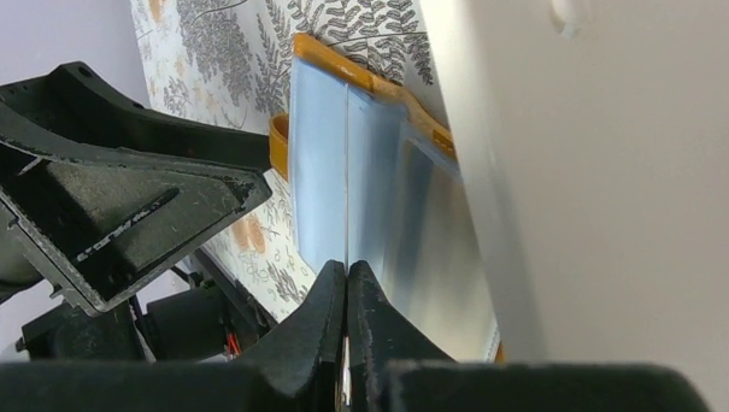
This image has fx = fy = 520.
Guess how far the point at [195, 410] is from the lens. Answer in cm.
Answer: 3 cm
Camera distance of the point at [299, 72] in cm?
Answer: 20 cm
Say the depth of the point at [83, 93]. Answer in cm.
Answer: 26 cm
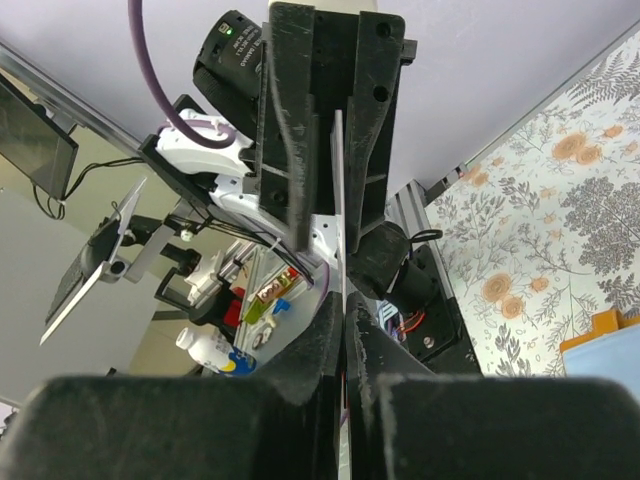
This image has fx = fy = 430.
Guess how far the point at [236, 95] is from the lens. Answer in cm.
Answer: 29 cm
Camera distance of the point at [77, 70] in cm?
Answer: 74 cm
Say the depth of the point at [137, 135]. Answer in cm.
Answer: 80 cm
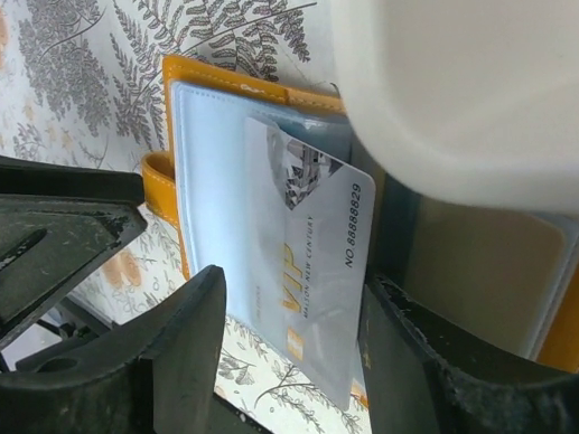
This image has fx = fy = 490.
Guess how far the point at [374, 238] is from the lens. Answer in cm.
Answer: 13 cm
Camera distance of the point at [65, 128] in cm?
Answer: 33 cm
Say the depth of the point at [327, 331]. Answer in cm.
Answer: 15 cm
